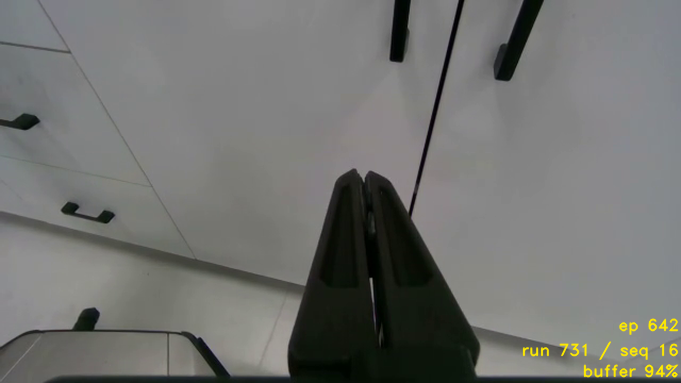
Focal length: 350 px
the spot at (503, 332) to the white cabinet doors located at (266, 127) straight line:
56.7 cm.
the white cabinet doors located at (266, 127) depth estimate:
38.6 cm.
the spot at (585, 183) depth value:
33.7 cm.
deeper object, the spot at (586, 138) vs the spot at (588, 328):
The spot at (588, 328).
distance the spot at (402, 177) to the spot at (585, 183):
18.2 cm.
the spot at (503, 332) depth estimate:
63.2 cm.
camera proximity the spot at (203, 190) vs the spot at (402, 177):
The spot at (402, 177).
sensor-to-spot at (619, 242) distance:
38.5 cm.
